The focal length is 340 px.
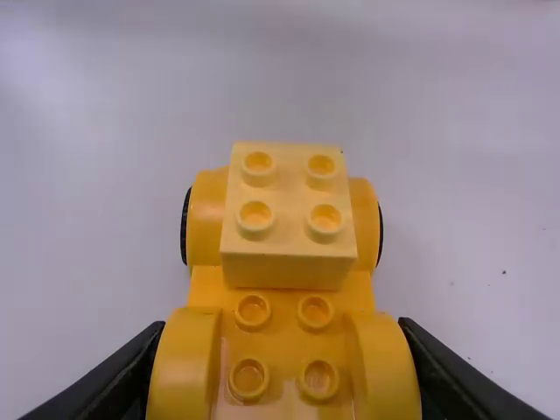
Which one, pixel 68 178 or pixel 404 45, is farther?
pixel 404 45

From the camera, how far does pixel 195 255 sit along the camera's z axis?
97 mm

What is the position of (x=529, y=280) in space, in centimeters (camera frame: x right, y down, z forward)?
(9.3, 2.5, 12.7)

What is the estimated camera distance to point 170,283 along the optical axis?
11.5cm

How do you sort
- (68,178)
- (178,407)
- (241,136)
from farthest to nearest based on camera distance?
(241,136)
(68,178)
(178,407)

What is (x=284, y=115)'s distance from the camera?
0.575 feet

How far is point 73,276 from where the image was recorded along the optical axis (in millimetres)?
113

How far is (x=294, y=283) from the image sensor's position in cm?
9.0

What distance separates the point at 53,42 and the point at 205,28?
9.1 centimetres

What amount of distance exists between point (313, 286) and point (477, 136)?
0.467 ft

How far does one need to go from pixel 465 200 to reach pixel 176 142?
5.21 inches

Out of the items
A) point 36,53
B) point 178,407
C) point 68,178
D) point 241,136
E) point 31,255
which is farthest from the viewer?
point 36,53

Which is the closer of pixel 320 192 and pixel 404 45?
pixel 320 192

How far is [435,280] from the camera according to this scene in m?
0.12

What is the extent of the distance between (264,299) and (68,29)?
22.7cm

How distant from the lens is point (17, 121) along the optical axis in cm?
15.8

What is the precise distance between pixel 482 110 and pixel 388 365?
0.18 m

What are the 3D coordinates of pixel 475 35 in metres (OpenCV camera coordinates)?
(0.147, -0.135, 0.256)

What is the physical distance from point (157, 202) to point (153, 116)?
0.06m

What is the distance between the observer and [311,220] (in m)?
0.08

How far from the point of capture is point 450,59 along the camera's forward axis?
9.00 inches

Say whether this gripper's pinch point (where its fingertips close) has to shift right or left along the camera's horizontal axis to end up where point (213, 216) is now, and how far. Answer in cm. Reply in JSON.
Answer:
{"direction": "left", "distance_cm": 2.0}

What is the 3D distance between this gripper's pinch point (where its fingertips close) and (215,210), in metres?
0.04

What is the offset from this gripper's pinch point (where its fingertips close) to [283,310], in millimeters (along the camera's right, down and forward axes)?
(0, -10, -5)

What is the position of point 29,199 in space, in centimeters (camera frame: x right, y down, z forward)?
(-9.7, -0.5, 13.1)

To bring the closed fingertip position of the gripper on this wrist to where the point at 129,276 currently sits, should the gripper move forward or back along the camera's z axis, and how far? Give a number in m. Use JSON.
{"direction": "forward", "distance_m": 0.020}
